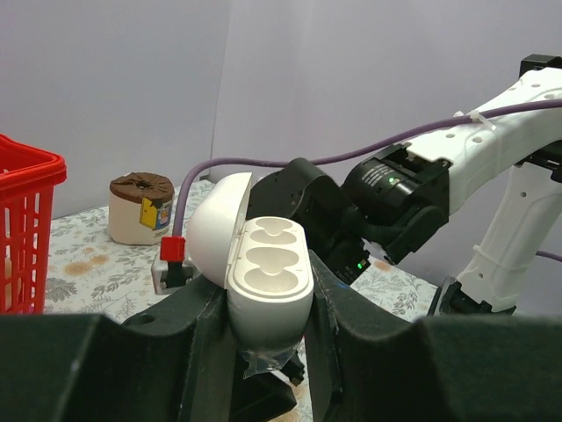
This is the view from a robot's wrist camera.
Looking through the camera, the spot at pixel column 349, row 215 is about 0.26 m away.
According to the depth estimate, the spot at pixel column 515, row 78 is 0.63 m from the camera.
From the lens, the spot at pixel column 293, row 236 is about 0.12 m away.
